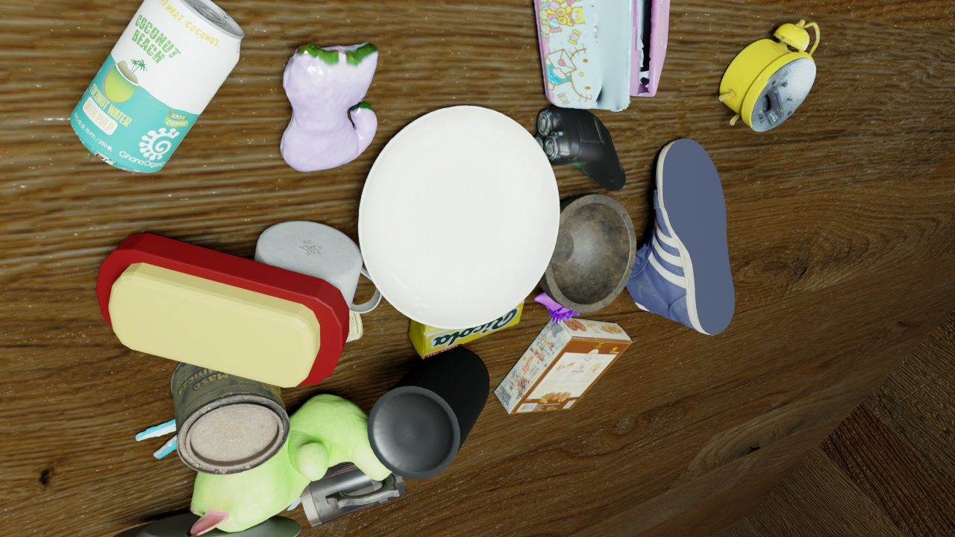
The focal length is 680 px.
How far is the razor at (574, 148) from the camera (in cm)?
64.3
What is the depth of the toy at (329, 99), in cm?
47.1
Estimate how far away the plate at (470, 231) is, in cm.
57.0
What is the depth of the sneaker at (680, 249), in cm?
80.5
